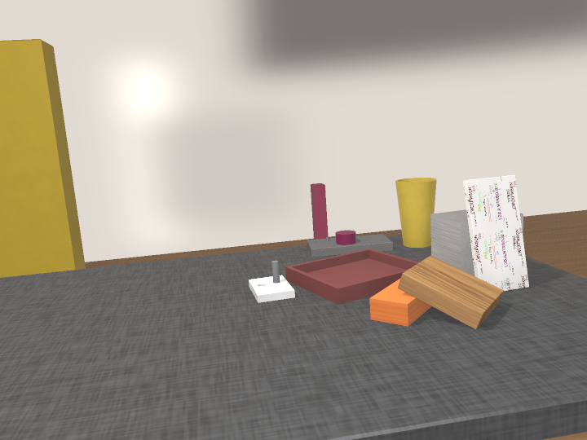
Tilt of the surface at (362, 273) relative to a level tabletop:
0 degrees
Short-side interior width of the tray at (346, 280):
12 cm
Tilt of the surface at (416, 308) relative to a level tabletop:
90 degrees
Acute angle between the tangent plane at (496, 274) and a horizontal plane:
79 degrees
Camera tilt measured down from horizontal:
10 degrees
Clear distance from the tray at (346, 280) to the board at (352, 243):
5 cm
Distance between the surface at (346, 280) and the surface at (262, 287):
11 cm
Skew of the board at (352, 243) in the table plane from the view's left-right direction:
4 degrees
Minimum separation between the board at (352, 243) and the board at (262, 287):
14 cm
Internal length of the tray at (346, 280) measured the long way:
14 cm
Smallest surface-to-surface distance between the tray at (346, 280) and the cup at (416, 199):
10 cm
